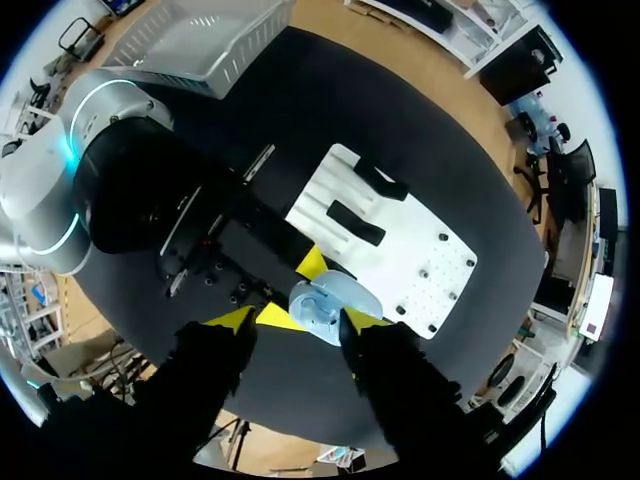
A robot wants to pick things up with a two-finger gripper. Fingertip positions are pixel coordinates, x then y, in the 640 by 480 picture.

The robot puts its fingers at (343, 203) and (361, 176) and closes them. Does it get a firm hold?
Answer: No

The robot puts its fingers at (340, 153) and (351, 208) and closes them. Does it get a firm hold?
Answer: No

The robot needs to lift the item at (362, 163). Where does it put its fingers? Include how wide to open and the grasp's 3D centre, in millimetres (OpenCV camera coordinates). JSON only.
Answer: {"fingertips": [[367, 195], [382, 169]], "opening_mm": 42, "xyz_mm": [85, -63, 247]}

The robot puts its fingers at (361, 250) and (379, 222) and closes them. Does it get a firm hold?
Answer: Yes

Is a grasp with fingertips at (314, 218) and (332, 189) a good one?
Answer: No

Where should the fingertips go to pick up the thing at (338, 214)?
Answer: [[352, 246], [369, 213]]

